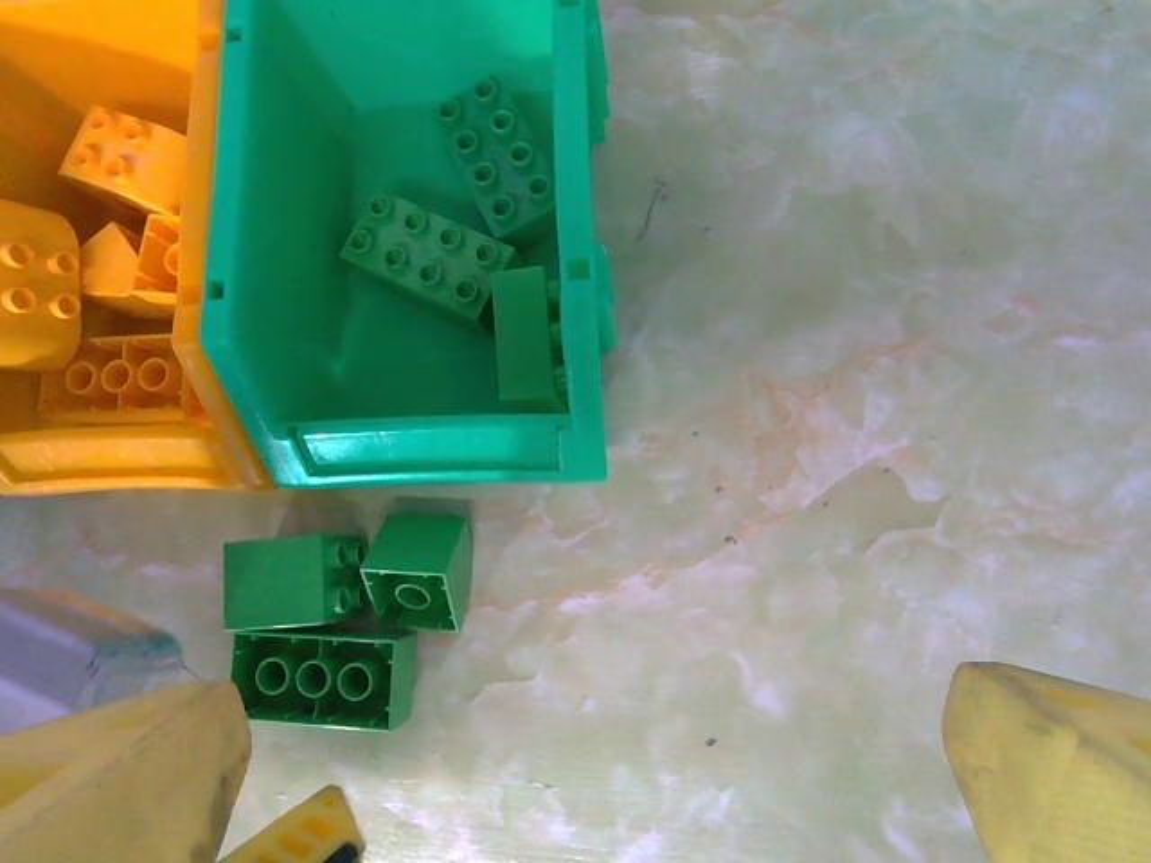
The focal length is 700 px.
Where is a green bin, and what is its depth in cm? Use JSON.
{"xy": [308, 126], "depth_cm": 26.4}
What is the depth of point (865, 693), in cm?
24.5
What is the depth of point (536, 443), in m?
0.23
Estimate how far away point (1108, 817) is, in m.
0.07
